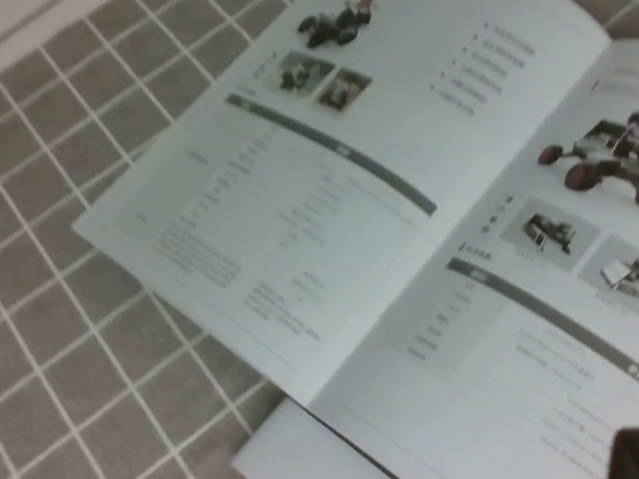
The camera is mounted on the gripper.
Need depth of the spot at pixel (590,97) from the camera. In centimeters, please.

49.6 cm from the camera.

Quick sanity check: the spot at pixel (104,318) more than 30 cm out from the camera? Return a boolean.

true

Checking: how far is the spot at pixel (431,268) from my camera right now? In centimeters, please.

Maybe 46.7 cm.

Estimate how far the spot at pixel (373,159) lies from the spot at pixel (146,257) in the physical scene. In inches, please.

Close to 5.9 in.

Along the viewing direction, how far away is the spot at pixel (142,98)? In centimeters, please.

60.0 cm.

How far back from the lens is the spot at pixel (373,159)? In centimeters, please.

49.7 cm from the camera.

